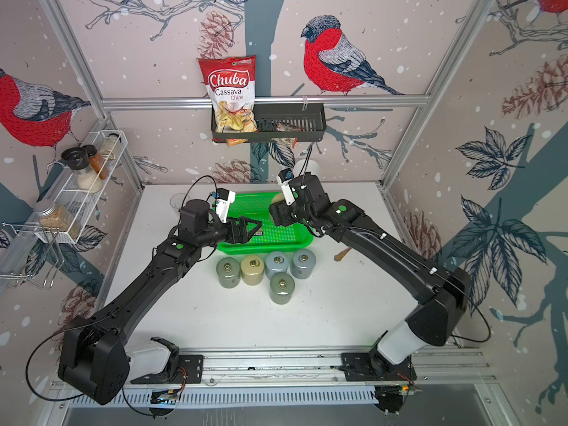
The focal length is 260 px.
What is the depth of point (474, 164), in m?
0.776
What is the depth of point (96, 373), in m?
0.394
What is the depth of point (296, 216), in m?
0.646
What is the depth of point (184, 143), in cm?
111.8
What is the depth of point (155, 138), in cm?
109.6
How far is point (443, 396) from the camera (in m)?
0.712
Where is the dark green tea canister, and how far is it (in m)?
(228, 269), 0.848 m
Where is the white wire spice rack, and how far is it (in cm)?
(108, 147), 85.4 cm
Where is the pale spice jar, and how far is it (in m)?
(109, 148), 0.851 m
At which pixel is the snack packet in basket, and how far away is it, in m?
(280, 127), 0.925 m
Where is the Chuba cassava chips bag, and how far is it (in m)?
(235, 112), 0.875 m
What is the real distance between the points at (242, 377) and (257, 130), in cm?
77.6
